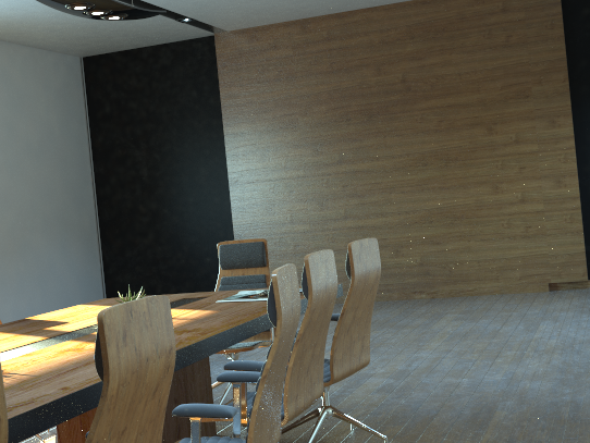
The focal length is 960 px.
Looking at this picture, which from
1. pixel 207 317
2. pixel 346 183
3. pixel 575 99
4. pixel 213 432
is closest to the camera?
pixel 207 317

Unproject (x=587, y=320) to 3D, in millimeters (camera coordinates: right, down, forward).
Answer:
(2711, 918, 9099)

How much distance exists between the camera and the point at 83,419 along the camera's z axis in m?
5.02

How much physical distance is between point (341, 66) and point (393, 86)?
2.39 feet

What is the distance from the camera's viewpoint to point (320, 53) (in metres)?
12.4

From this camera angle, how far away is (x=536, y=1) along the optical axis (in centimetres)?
1156

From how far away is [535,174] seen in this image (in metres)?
11.7

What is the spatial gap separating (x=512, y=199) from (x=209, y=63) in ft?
14.4

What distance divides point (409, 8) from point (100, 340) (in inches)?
398

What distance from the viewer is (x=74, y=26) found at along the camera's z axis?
451 inches

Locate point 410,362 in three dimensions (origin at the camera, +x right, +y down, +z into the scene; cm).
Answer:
(92, 112, 771)

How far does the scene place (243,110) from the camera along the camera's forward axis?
42.0ft

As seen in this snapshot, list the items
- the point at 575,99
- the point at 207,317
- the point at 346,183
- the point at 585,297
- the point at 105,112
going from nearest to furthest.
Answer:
the point at 207,317 < the point at 585,297 < the point at 575,99 < the point at 346,183 < the point at 105,112

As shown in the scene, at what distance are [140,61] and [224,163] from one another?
6.25 feet

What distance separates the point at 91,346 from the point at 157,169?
9153 millimetres

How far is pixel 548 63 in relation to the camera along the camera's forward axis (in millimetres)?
11549

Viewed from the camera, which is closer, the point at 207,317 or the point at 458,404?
the point at 207,317

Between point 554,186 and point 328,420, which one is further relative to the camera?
point 554,186

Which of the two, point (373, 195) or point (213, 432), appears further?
point (373, 195)

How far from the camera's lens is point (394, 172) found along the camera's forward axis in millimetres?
12187

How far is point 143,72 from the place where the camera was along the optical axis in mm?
13330

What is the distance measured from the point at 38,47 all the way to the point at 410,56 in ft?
15.9

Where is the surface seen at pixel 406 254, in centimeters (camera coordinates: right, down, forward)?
(140, 41, 1219)
